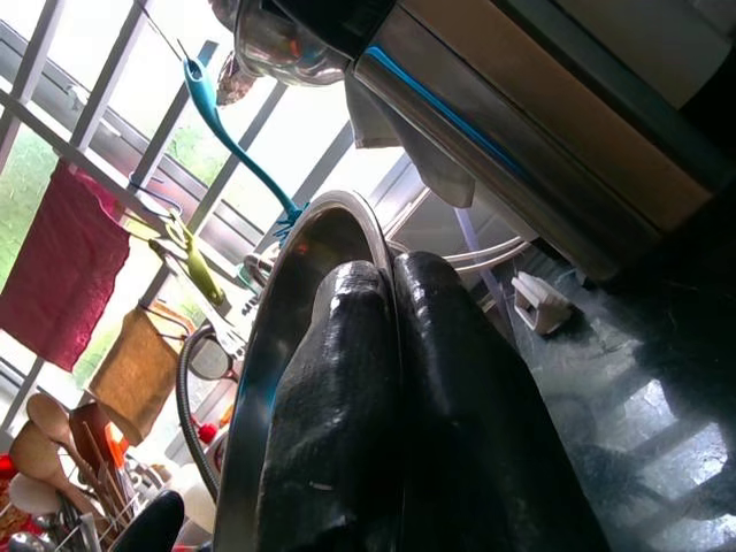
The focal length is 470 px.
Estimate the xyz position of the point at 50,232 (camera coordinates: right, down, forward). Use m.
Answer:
(-0.464, -0.052, 0.671)

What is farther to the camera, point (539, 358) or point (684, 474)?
point (539, 358)

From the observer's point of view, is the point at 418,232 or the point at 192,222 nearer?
the point at 418,232

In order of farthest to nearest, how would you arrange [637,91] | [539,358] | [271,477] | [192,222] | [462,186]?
[192,222], [462,186], [539,358], [637,91], [271,477]

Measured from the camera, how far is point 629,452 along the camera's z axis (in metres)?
0.182

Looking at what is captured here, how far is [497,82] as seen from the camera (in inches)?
9.86

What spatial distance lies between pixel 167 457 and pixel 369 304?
814 millimetres

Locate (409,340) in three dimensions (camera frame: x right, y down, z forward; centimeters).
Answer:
(0.7, 1.1, 7.1)

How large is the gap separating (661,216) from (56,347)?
2.723ft

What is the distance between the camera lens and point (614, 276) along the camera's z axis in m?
0.272

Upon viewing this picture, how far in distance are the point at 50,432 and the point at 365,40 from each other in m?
0.757

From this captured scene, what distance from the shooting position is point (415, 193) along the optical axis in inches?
21.22

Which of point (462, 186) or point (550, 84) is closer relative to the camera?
point (550, 84)

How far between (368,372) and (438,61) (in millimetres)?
239

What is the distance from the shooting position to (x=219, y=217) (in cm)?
65.6

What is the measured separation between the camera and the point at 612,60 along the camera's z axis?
235 mm

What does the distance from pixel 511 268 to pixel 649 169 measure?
0.224 meters

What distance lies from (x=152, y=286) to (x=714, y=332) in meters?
0.674

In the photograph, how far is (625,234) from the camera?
0.850 feet

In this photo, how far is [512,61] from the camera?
24.4 cm

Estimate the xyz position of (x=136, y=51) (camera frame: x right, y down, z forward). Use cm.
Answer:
(-30.6, -29.0, 61.0)

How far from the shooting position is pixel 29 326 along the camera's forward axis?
28.64 inches

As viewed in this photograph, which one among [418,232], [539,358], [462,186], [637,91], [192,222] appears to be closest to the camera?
[637,91]
